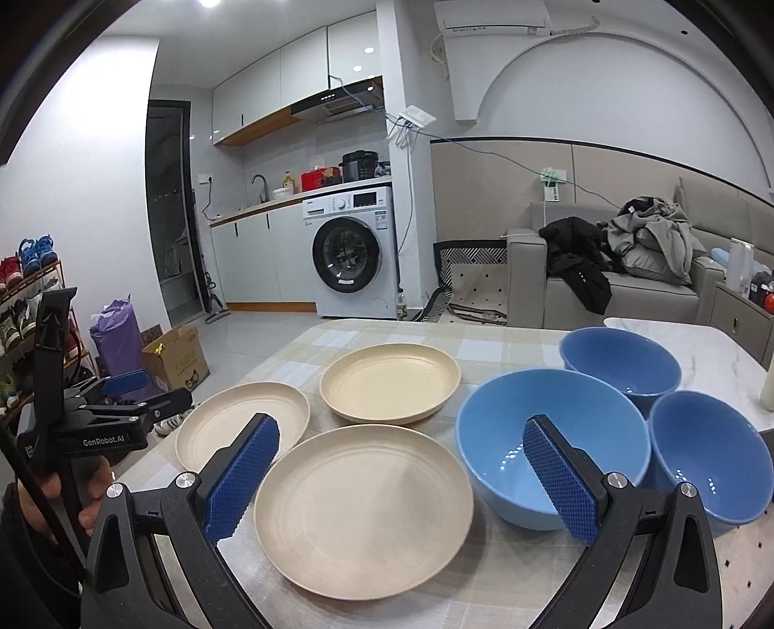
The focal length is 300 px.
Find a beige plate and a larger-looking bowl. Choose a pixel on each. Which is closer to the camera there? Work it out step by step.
Beige plate: pixel (393, 383), depth ≈ 48.1 cm
Larger-looking bowl: pixel (595, 415), depth ≈ 25.2 cm
Comparison: 25.2 < 48.1
Closer: larger-looking bowl
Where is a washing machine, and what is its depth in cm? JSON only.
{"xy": [350, 228], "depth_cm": 187.4}
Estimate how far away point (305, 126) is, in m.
2.23
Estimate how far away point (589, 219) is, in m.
1.71
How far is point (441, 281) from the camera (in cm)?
240.2
